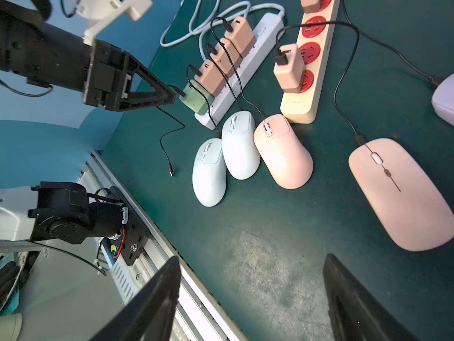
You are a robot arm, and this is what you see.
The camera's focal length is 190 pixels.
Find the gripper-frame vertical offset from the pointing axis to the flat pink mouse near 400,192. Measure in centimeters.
2.3cm down

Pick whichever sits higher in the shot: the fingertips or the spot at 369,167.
The spot at 369,167

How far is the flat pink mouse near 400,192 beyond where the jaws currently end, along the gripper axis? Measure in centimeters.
Approx. 10.1cm

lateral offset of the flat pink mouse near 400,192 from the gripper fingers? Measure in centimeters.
15.4cm right

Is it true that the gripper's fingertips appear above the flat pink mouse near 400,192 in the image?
No

